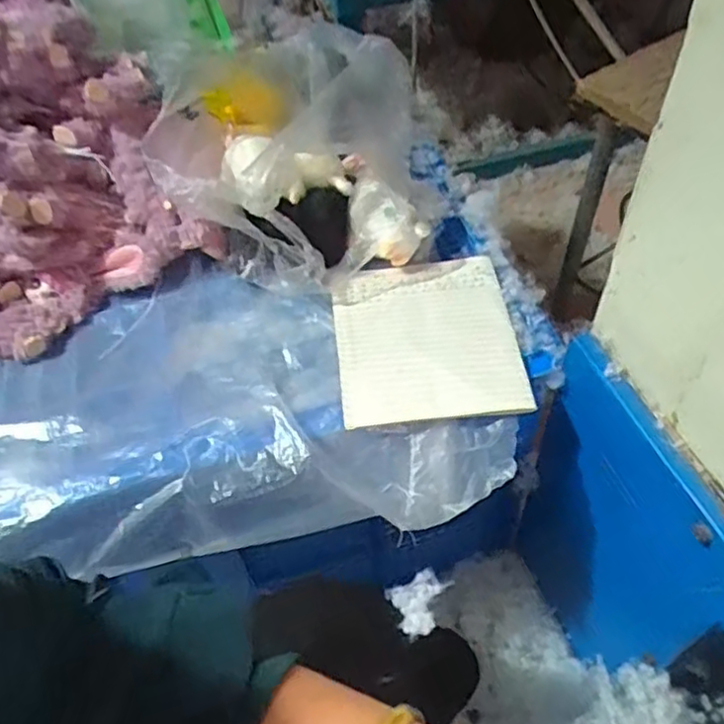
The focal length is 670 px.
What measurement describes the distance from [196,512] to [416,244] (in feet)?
1.130

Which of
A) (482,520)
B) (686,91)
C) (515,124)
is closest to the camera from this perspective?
(686,91)

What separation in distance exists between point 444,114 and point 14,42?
1.208m

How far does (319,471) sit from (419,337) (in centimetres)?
16.6

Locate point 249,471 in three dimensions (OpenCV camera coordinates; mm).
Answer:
(-96, 93, 576)

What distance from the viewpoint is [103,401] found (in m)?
0.635

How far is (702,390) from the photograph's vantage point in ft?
1.622

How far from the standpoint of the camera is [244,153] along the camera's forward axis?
74.5 centimetres

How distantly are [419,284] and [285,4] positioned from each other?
175.8 cm

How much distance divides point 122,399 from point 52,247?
17.8 cm

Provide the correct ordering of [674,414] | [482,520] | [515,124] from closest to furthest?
1. [674,414]
2. [482,520]
3. [515,124]

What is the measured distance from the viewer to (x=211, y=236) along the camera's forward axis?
71.4 centimetres

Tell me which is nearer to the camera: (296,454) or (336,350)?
(296,454)

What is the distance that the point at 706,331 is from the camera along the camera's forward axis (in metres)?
0.473

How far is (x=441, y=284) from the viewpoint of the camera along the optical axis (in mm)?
701

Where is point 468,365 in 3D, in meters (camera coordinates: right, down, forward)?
(0.099, 0.003, 0.627)

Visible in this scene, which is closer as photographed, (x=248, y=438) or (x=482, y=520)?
(x=248, y=438)

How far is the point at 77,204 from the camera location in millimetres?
707

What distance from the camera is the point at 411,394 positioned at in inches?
24.50

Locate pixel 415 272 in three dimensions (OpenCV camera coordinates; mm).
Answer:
(57, -95, 712)

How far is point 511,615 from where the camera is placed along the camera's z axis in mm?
874

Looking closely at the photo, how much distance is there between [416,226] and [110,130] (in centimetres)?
38.0

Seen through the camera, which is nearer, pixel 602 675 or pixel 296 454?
pixel 296 454
